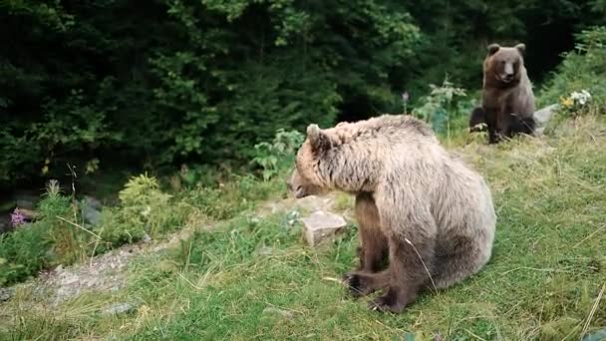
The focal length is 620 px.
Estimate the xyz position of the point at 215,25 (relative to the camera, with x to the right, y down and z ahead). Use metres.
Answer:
(-1.34, -2.24, 9.60)

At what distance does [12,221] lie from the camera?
20.5 ft

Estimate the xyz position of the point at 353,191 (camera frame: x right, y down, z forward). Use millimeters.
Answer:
(342, 146, 4230)

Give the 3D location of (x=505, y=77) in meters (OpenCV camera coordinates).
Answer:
(2.42, -1.11, 7.44)

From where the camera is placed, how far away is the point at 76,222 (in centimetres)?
602

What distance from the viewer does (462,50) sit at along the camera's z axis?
13.1m

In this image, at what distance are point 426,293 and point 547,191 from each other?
1.95 meters

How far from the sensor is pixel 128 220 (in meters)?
6.28

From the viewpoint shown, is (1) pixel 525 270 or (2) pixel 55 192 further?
(2) pixel 55 192

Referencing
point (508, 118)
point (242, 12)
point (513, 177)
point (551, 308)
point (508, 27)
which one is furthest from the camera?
point (508, 27)

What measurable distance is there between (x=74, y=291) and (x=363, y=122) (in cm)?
280

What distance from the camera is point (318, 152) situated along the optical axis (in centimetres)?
425

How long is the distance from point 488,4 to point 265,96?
597 centimetres

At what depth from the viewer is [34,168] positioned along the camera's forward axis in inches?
332

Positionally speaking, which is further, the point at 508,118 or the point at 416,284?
the point at 508,118

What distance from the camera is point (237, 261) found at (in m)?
5.13

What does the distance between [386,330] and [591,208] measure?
2260 millimetres

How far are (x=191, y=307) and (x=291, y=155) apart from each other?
3854 millimetres

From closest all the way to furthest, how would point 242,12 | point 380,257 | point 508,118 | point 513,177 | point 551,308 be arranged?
point 551,308
point 380,257
point 513,177
point 508,118
point 242,12

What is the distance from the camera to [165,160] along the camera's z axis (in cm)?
928

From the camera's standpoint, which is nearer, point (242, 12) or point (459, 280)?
point (459, 280)

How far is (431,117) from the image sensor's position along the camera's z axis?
8.75 metres

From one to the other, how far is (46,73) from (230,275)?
17.3 feet
